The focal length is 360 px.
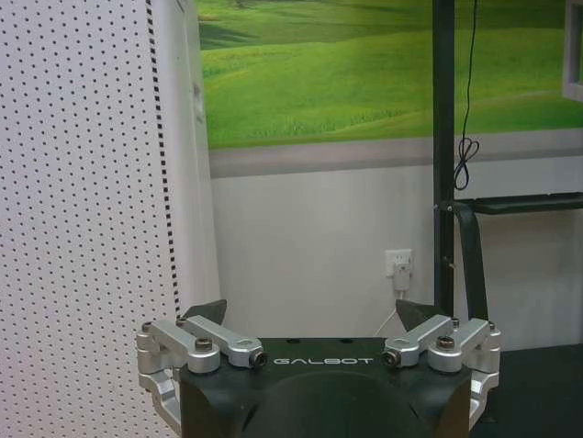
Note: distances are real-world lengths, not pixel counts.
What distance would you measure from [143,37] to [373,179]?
758mm

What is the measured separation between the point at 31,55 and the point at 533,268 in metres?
1.40

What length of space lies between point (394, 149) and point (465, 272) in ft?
1.41

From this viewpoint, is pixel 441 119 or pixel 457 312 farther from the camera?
pixel 457 312

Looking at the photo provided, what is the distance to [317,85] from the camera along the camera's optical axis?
107.4cm

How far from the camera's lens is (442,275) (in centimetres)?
100.7

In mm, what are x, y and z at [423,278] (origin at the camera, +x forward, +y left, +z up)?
(1156, -425, -192)

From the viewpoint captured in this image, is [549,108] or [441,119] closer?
[441,119]

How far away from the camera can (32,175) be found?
1.825 ft

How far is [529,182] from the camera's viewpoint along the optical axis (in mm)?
1132

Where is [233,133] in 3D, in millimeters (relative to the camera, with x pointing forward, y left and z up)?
(1082, 172, 255)

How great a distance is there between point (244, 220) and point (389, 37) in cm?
69.6

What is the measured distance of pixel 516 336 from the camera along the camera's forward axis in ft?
3.90

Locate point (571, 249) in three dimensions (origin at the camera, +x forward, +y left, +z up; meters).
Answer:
(1.161, -0.913, -0.099)

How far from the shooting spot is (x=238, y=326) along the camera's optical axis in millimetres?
1152

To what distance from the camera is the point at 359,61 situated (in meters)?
1.07

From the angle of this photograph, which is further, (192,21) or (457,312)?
(457,312)

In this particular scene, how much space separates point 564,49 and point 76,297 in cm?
142.7

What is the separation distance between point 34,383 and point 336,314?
0.81m

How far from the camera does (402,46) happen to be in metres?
1.07

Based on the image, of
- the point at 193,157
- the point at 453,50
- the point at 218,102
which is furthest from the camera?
the point at 218,102

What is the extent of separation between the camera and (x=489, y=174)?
3.687ft

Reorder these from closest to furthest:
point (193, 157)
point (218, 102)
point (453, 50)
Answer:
point (193, 157), point (453, 50), point (218, 102)
